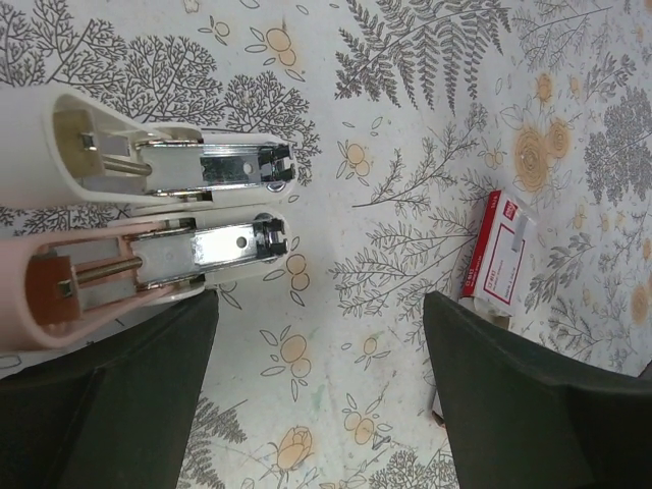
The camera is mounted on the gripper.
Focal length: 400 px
The vector from the surface at 576,46 to the surface at 565,369 has a length of 33 centimetres.
Looking through the camera, the surface at 565,369 is about 8 centimetres away.
The estimated depth of the surface at 257,68 from the camera is 16 centimetres.
The image puts the surface at 576,46 at a depth of 31 centimetres.
The surface at 24,71 is at a depth of 12 centimetres.
As far as I can tell, the surface at 258,357 is 16 centimetres from the camera.
The image puts the surface at 508,105 at a depth of 26 centimetres.
